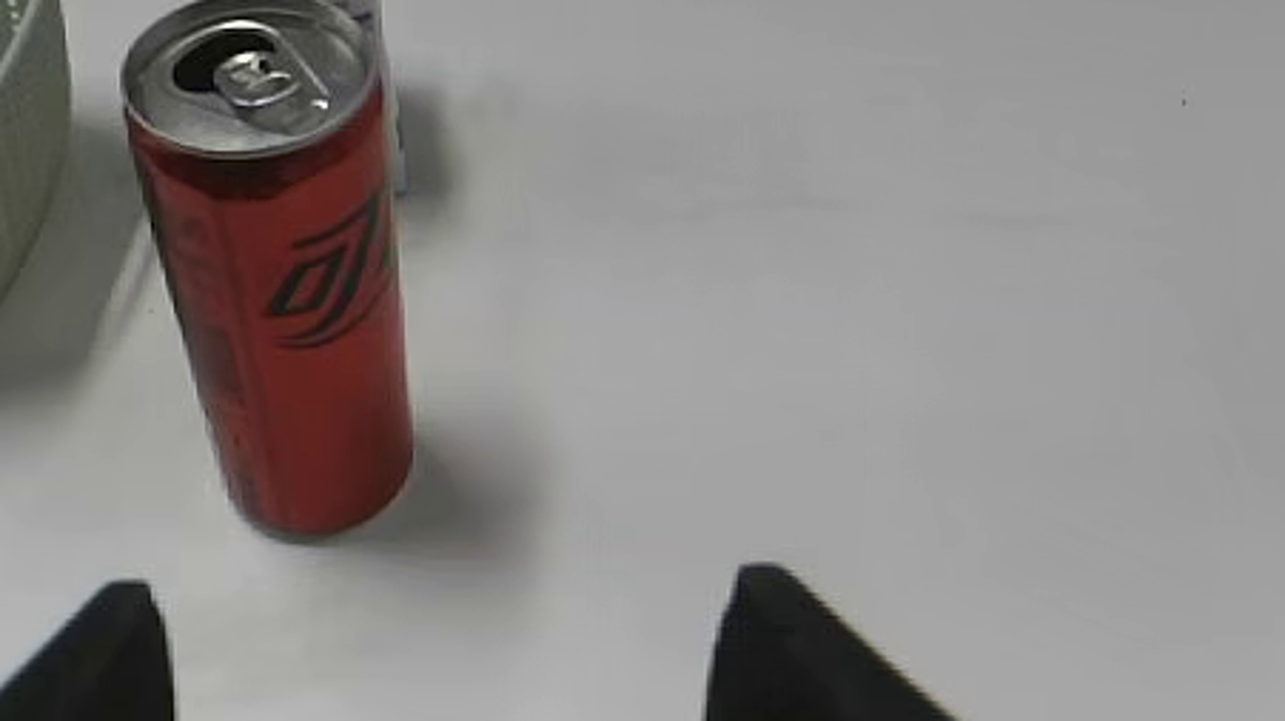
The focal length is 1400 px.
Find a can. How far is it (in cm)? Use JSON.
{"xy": [255, 92], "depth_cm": 28.5}
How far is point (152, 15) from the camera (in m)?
0.532
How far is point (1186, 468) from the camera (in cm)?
38.5
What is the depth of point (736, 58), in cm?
50.4
